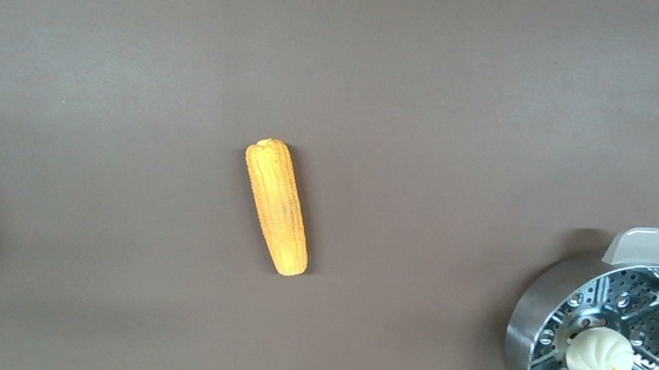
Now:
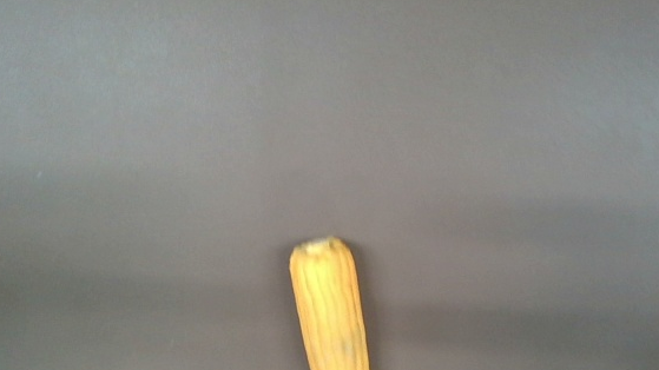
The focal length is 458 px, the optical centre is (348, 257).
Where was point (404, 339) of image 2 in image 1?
[329, 214]
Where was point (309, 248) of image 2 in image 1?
[258, 142]
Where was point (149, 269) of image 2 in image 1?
[145, 169]
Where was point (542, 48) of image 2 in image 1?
[404, 7]
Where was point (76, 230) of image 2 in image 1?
[91, 142]
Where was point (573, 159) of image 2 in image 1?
[431, 80]
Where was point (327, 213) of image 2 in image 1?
[270, 123]
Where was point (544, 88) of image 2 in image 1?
[408, 33]
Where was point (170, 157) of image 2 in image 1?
[160, 86]
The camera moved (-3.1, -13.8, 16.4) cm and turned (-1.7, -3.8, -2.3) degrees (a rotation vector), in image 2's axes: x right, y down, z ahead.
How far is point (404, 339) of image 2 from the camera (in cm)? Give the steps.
Match in image 1: (329, 214)
Lens distortion: small
Corrected for the turn = (329, 214) rotated by (1.7, 3.8, 2.3) degrees = (361, 200)
Disparity in y = 200 - 339 = -139 px
Pixels from centre = 200 - 257 = -57 px
Depth = (focal length × move down - pixels from centre × move ahead) / disparity = (458 × (-13.8) - (-57) × 16.4) / (-139) = (-6320.4 - (-934.8)) / (-139) = -5385.6 / (-139) = 38.7 cm
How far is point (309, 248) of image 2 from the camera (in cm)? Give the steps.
Match in image 1: (258, 142)
Lens distortion: small
Corrected for the turn = (258, 142) rotated by (1.7, 3.8, 2.3) degrees = (294, 126)
Disparity in y = 126 - 248 = -122 px
Pixels from centre = 126 - 257 = -131 px
Depth = (focal length × move down - pixels from centre × move ahead) / disparity = (458 × (-13.8) - (-131) × 16.4) / (-122) = (-6320.4 - (-2148.4)) / (-122) = -4172 / (-122) = 34.2 cm
